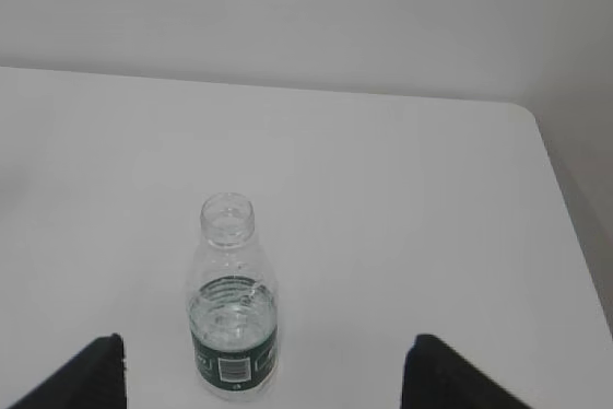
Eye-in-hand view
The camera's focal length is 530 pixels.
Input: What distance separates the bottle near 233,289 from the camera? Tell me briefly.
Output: The bottle near 233,289 appears at a camera distance of 0.311 meters.
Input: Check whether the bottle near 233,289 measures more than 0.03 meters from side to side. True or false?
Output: True.
